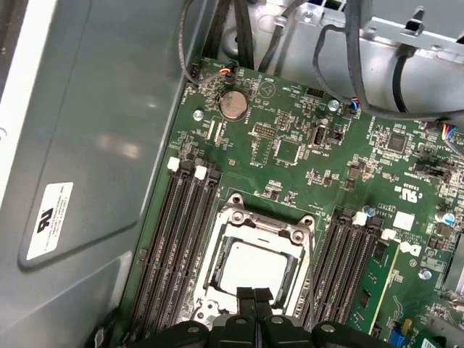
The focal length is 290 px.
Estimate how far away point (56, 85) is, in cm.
9.3
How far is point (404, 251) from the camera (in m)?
0.209
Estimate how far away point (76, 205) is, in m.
0.128
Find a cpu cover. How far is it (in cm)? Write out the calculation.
Position in the image: (264, 227)
Edges: (205, 253), (309, 281)
Size in the image = √((309 - 205)² + (281 - 253)²) = 108 px
Actual size ≈ 8.1 cm
Distance from the camera = focal length × actual size / size in the image = 290 × 8.1 / 108 = 21.8 cm
